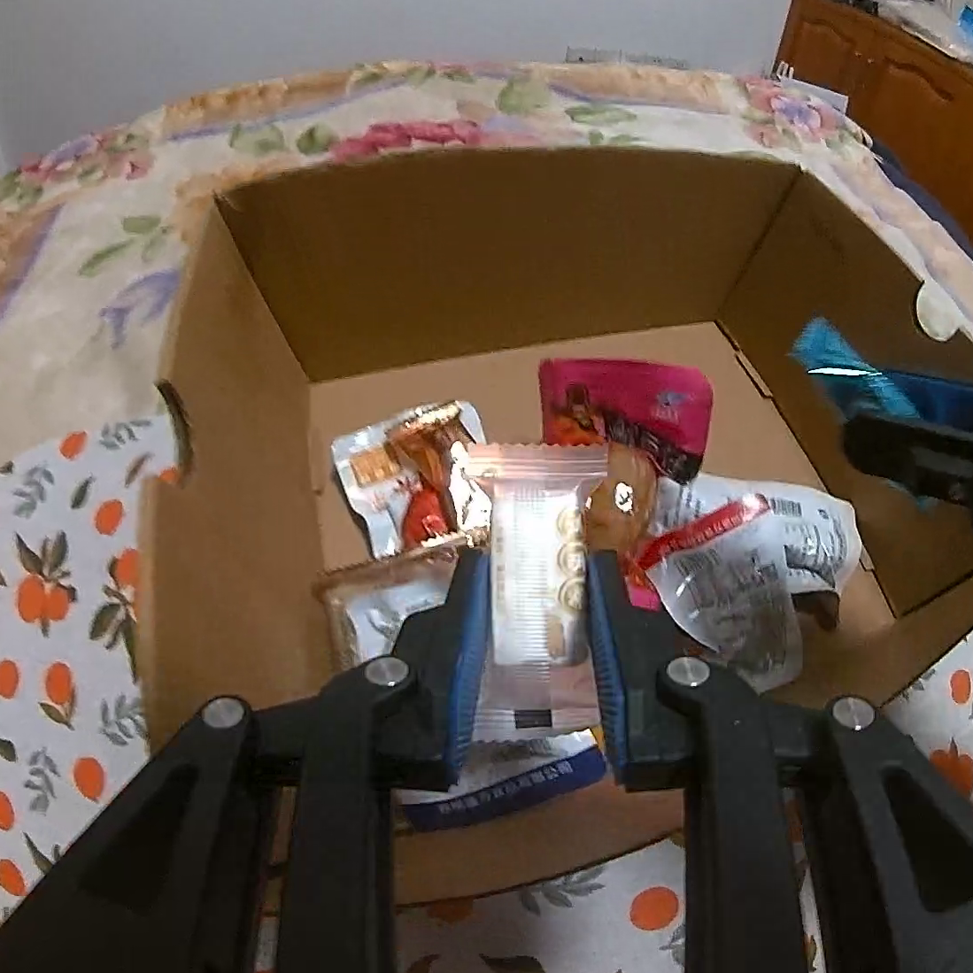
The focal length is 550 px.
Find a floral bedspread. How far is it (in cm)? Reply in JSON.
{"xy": [105, 196], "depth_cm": 41.1}
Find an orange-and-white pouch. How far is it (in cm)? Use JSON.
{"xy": [406, 479], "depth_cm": 23.4}
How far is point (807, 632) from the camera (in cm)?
22.6
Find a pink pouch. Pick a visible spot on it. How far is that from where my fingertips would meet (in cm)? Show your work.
Where the fingertips would meet: pixel (541, 570), depth ≈ 13.1 cm
Pink pouch: pixel (623, 408), depth ≈ 23.0 cm
Ahead = object depth − fingertip depth = 23.0 − 13.1 = 9.9 cm
Right of the fingertips ≈ 3.5 cm
Down from the fingertips ≈ -4.3 cm
Straight-line distance = √(ahead² + right² + down²) = √(9.9² + 3.5² + (-4.3)²) = 11.3 cm
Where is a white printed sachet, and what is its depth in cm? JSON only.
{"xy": [743, 567], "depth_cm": 22.5}
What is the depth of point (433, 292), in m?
0.260
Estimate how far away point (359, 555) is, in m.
0.224
